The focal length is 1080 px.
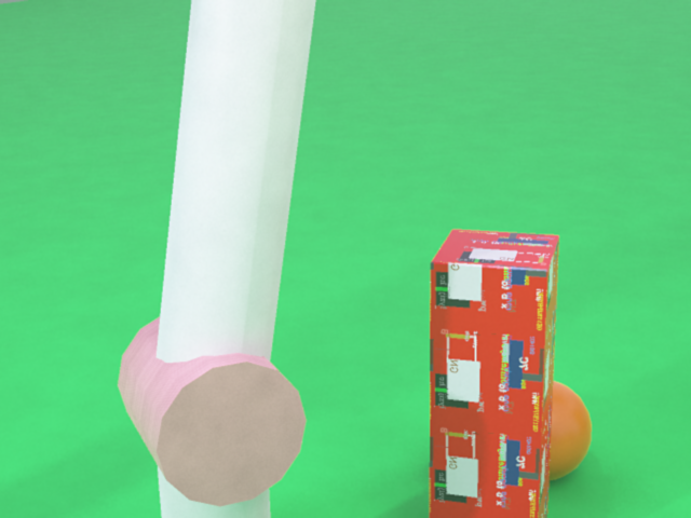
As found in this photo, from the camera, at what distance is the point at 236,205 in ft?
1.674

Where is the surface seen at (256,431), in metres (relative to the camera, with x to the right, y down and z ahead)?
(-0.044, 0.085, 0.533)

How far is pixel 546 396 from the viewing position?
0.649 metres

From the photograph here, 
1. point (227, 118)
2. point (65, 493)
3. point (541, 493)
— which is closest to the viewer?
point (227, 118)

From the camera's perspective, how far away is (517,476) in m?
0.642

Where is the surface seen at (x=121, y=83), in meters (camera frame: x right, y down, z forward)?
(-0.536, -0.420, 2.581)

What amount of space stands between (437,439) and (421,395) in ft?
0.846

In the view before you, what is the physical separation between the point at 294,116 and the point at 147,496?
0.357 meters

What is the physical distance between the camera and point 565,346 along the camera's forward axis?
1.000 m

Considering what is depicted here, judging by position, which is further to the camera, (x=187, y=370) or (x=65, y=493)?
(x=65, y=493)

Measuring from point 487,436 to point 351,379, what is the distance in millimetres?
311

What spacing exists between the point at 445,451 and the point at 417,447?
17.3cm

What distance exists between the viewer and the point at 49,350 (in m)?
1.017

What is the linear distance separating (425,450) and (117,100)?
1701mm

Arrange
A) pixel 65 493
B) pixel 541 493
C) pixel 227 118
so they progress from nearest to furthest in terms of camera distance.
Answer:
pixel 227 118
pixel 541 493
pixel 65 493

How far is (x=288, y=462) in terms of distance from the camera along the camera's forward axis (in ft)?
1.792

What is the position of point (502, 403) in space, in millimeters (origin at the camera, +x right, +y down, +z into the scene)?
(91, 84, 630)

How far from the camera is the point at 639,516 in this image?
72.4 cm

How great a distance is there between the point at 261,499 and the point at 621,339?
1.773 feet

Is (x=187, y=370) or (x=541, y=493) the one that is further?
(x=541, y=493)

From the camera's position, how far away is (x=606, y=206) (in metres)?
1.451

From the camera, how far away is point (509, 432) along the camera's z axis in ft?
2.083

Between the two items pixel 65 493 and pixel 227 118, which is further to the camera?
pixel 65 493
